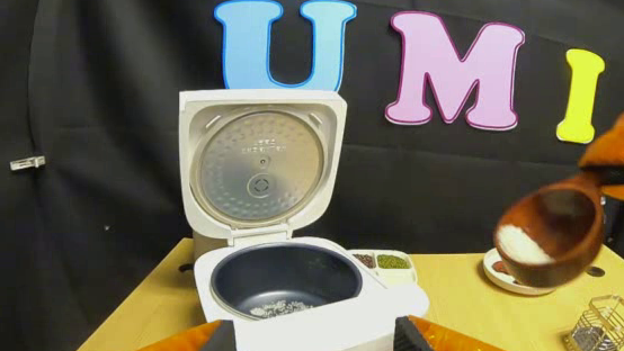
Of the spot at pixel (x=229, y=109) and the spot at pixel (x=92, y=318), which one is farther from the camera?
the spot at pixel (x=92, y=318)
How far back from the lens is the spot at pixel (x=559, y=332), in centimetres? A rough figure will do.
about 47 centimeters
please estimate depth for the spot at pixel (x=124, y=297)
Answer in centimetres. A rough figure will do.
about 94 centimeters
Guess how far the spot at pixel (x=135, y=254) is from the lens. Answer in centimetres. A rough figure will do.
about 90 centimeters
What's the spatial distance between the spot at pixel (x=229, y=109) and the spot at pixel (x=559, y=332), in centimetres? A rough figure will do.
about 68 centimeters
Compute the depth of the spot at pixel (x=304, y=190) in camera coordinates. Answer in centimetres. A rough figure will do.
about 56 centimeters
